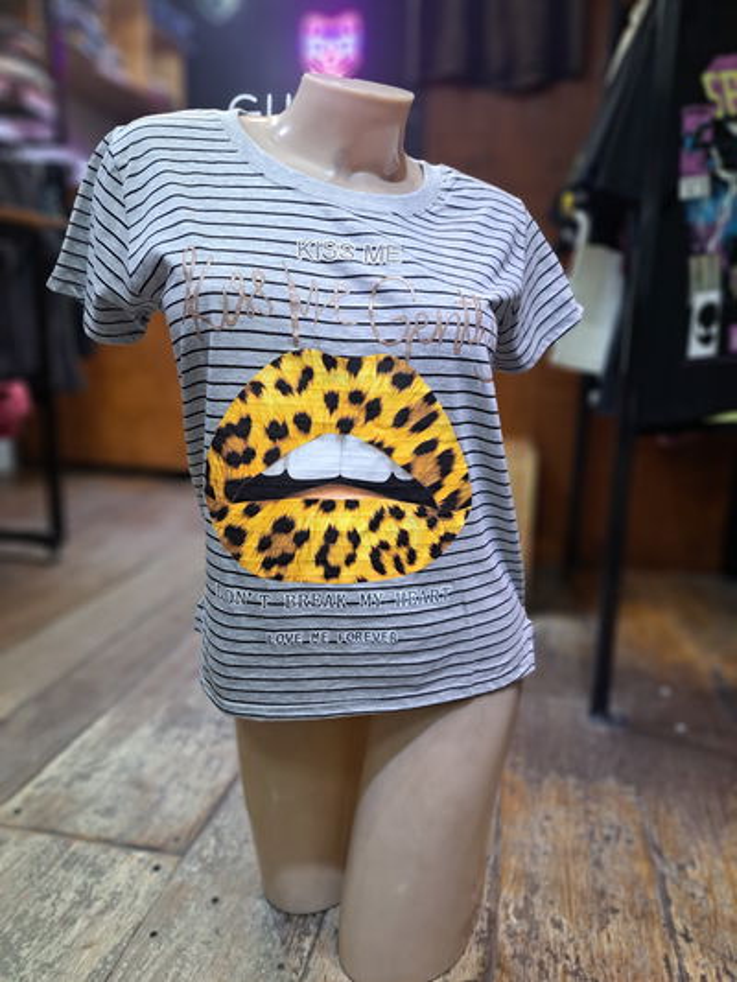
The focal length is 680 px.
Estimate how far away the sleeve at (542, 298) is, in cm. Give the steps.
Edge pixels: (531, 216), (496, 370)
Actual span: about 18.0 cm
Span in the image = sqrt((531 - 496)^2 + (370 - 216)^2) = 158 px
Depth = focal length * actual span / span in the image = 680 * 18.0 / 158 = 77.5 cm
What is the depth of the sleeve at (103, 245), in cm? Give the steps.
Edge pixels: (117, 128), (115, 345)
Actual span: about 19.5 cm
Span in the image = sqrt((117 - 115)^2 + (345 - 128)^2) = 217 px
Depth = focal length * actual span / span in the image = 680 * 19.5 / 217 = 61.1 cm
